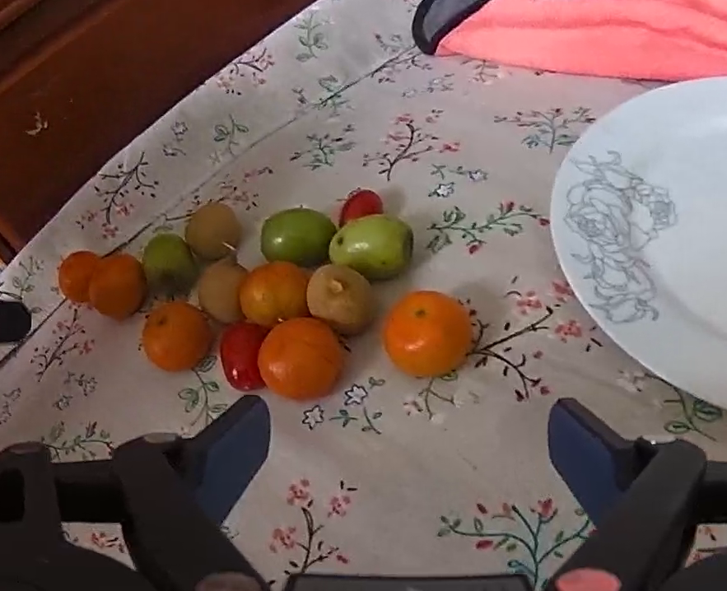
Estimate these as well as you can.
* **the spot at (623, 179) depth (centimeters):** 25.7
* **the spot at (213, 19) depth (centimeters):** 38.7
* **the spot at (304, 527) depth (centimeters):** 21.2
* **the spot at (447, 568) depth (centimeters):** 18.6
